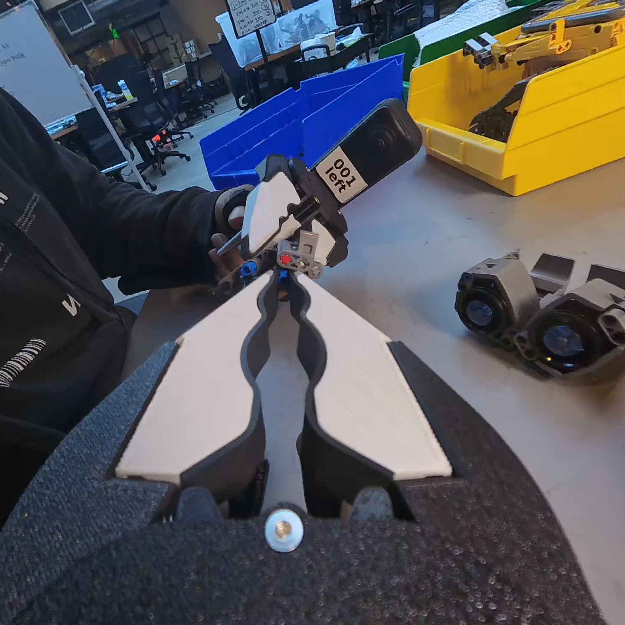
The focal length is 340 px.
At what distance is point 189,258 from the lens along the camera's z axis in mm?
356

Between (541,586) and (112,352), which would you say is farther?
(112,352)

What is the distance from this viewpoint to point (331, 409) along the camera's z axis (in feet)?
0.251

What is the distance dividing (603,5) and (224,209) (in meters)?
0.361

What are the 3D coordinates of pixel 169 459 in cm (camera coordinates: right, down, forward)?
(-2.8, 2.8, 6.4)

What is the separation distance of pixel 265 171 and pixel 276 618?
21.4cm

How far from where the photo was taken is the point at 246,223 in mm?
182

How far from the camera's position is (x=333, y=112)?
0.438m

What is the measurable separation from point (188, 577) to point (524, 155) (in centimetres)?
37.5

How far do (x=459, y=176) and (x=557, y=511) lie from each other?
356mm

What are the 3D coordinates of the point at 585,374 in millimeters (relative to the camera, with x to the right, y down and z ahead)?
(145, 32, 197)

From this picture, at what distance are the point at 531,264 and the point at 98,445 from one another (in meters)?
0.297

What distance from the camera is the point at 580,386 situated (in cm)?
19.3

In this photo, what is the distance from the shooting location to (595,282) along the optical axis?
0.183 metres

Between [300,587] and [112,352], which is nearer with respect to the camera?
[300,587]

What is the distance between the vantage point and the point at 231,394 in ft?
0.257

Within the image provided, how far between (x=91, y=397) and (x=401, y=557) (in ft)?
0.952

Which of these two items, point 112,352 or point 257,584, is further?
point 112,352

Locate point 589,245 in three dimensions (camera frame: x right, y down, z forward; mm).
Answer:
(202, -51, 270)

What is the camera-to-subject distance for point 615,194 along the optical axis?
305 mm

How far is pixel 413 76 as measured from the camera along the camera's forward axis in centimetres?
43.3
